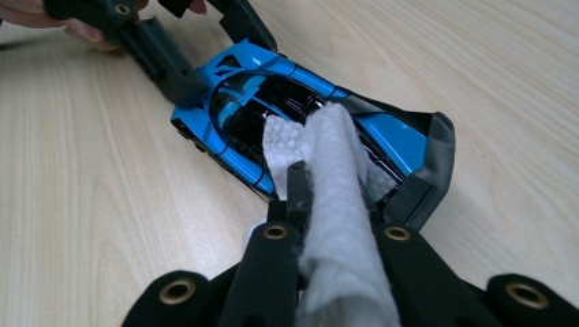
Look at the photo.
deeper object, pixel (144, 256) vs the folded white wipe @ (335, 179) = pixel (144, 256)
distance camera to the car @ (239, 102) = 15.2 cm
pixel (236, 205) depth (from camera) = 15.1 cm
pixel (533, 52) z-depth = 18.2 cm
